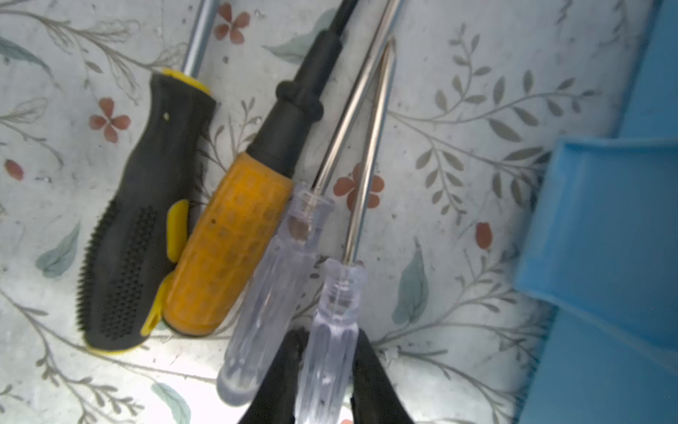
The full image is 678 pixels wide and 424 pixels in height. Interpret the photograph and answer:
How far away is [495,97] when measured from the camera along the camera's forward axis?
0.280 ft

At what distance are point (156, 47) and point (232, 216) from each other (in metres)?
0.064

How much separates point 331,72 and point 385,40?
0.020 metres

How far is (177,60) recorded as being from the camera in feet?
0.265

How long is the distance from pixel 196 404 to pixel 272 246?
3.04 inches

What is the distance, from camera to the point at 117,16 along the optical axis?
0.078 metres

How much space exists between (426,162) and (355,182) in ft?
0.085

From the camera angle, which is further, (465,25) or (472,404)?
(472,404)

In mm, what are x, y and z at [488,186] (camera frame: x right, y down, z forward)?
(53, -9, 90)

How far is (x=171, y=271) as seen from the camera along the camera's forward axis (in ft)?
0.247

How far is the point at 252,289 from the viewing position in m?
0.081

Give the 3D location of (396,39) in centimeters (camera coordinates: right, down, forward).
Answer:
(1.9, -5.4, 8.2)

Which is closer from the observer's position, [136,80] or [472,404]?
[136,80]

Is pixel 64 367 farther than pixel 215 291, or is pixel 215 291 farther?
pixel 64 367

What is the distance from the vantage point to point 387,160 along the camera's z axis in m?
0.087

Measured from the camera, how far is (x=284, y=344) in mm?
84

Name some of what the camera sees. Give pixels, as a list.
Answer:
- smallest clear screwdriver (340,293)

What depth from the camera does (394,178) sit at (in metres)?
0.089
